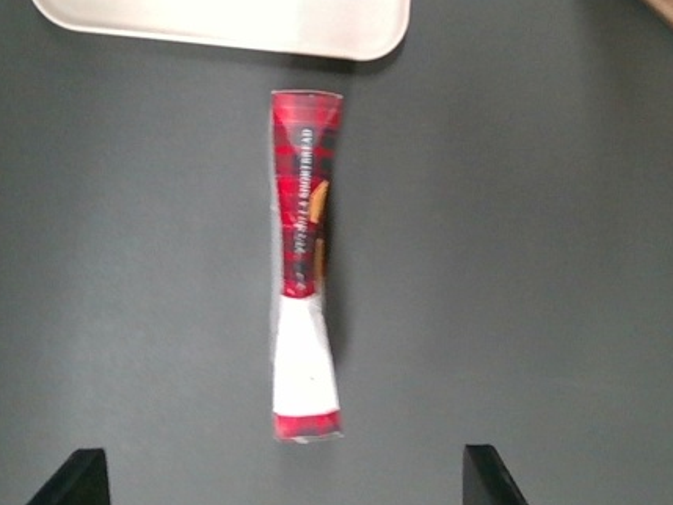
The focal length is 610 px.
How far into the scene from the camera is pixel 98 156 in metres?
0.43

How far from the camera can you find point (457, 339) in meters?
0.48

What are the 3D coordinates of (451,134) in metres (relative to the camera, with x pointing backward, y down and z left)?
(-0.466, -0.090, -0.087)

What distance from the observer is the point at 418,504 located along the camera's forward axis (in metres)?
0.49

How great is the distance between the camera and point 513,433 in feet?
1.65

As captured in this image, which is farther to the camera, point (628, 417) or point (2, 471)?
point (628, 417)

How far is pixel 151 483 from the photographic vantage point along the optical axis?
1.508 feet

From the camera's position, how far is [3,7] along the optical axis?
16.08 inches

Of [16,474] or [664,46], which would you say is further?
[664,46]

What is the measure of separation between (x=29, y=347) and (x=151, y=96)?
20.2cm

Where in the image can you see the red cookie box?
(303, 267)

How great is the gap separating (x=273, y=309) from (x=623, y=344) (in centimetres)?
29.2

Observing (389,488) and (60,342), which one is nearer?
(60,342)

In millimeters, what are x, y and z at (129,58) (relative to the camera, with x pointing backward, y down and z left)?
(-425, -136, 146)

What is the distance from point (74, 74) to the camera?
0.42 meters

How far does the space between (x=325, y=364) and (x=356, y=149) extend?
0.17 metres

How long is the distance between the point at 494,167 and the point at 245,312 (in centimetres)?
22.2

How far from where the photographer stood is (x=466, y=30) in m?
0.46
